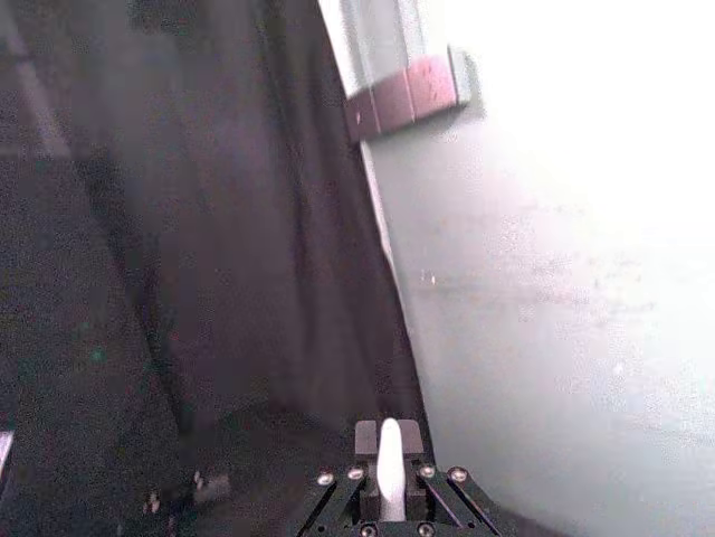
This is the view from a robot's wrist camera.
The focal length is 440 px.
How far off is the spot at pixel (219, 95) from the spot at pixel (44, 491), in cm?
74.1 centimeters
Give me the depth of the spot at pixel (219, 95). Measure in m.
0.822 meters
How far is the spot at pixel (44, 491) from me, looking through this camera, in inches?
28.0 inches
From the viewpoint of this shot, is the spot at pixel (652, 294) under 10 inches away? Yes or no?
No
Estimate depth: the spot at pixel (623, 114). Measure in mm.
559 millimeters
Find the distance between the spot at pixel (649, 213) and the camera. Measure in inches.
22.3 inches
